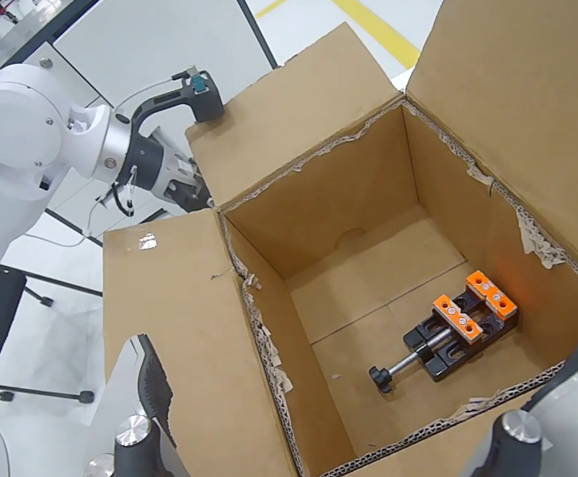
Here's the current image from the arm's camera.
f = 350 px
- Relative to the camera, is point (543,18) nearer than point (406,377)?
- yep
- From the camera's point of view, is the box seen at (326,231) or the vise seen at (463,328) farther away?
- the box
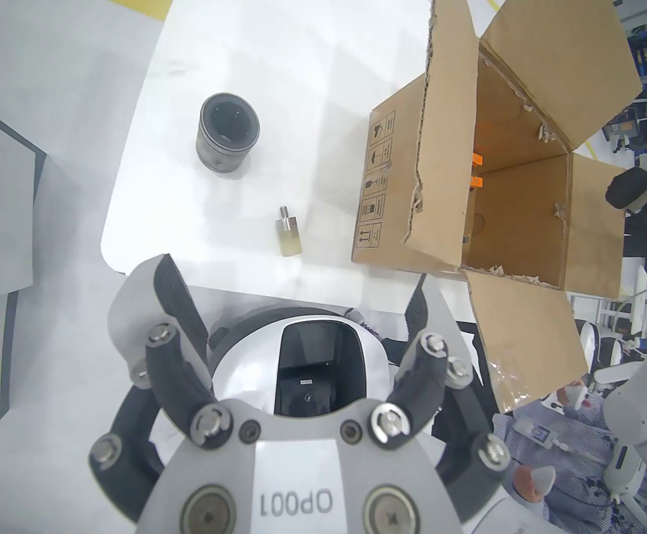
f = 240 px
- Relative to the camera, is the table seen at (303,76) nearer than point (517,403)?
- nope
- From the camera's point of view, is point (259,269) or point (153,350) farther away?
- point (259,269)
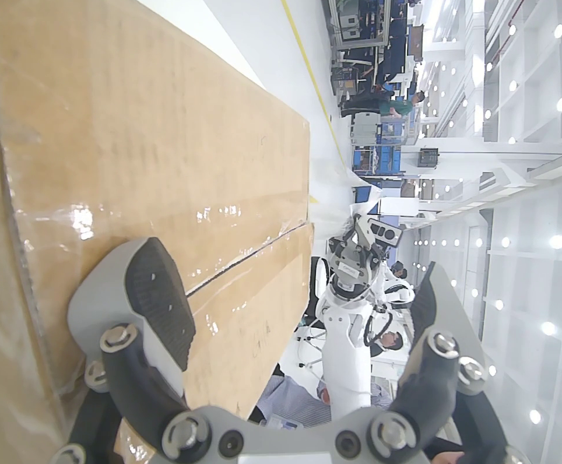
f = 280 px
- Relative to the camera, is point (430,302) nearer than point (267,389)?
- yep
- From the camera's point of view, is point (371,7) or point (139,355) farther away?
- point (371,7)
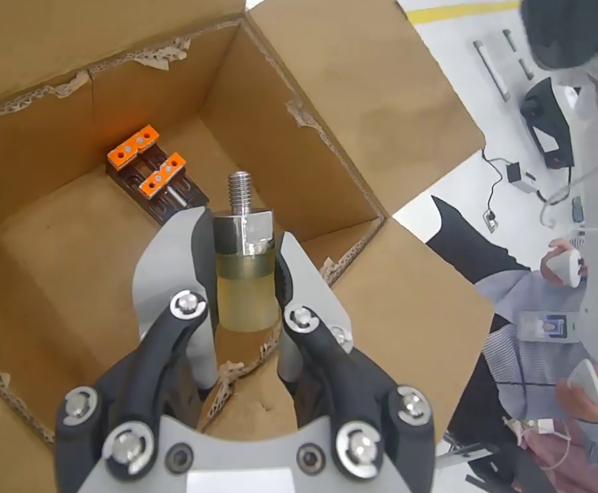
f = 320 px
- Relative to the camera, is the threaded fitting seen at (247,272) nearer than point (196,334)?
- nope
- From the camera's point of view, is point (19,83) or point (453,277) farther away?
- point (453,277)
